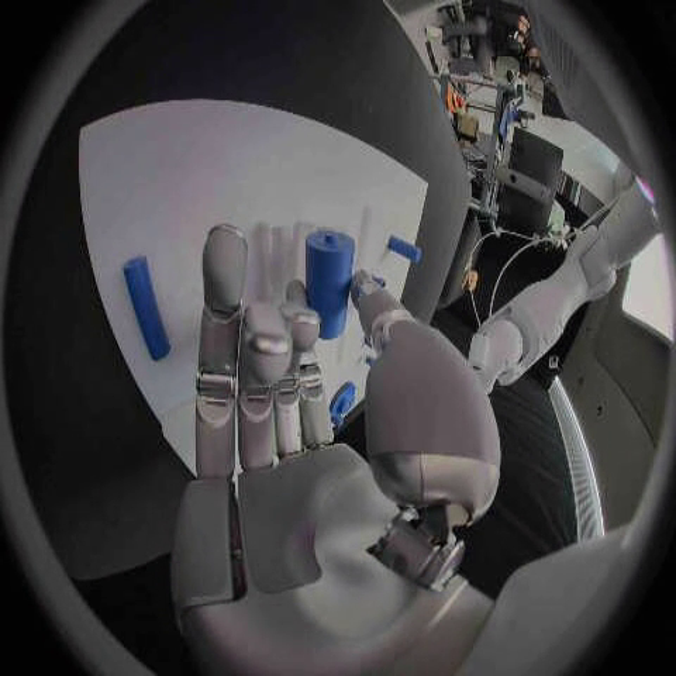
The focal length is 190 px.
Estimate the camera's range to the blue cylinder at x=327, y=282. Use a full sentence.
=> The blue cylinder at x=327, y=282 sits 118 millimeters from the camera.
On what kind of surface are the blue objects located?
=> On a white surface
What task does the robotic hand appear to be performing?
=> Grasping or manipulating an object
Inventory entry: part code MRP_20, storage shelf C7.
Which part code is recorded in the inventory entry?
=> MRP_20
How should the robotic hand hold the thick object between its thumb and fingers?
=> It should apply gentle, even pressure from opposing sides and keep the object upright.
